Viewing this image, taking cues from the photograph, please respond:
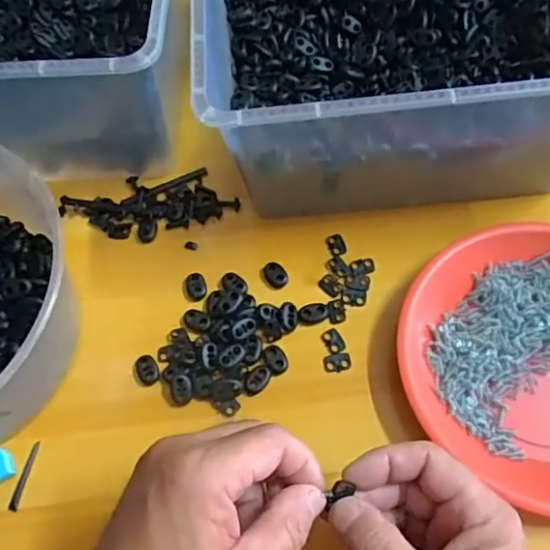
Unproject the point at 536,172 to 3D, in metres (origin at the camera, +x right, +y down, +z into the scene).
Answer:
(0.189, -0.074, 0.420)

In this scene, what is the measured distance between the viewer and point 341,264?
442mm

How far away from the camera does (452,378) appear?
387 millimetres

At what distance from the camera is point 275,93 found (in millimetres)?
450

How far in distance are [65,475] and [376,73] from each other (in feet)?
1.264

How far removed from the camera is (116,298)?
1.453 feet

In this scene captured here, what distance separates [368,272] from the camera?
17.19 inches

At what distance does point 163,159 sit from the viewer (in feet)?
1.621

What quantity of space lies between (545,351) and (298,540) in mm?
225

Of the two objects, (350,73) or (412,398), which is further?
(350,73)

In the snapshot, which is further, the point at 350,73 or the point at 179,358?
the point at 350,73

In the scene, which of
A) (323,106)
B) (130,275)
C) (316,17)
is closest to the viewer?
(323,106)

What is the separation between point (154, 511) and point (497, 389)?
0.798 ft

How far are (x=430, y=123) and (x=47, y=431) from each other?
0.335 metres

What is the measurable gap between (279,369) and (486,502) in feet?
0.551

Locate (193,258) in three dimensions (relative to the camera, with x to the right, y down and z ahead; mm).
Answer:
(-64, -13, 454)

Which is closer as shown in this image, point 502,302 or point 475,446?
point 475,446

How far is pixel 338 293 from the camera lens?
432 millimetres

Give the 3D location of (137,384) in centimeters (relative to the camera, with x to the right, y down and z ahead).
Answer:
(-9.7, 7.8, 41.0)

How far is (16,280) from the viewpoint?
42.6 centimetres

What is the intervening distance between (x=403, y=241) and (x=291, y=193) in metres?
0.096

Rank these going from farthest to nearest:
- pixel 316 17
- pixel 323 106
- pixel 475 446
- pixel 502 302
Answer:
pixel 316 17 → pixel 502 302 → pixel 475 446 → pixel 323 106

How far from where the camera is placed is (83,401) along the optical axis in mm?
407
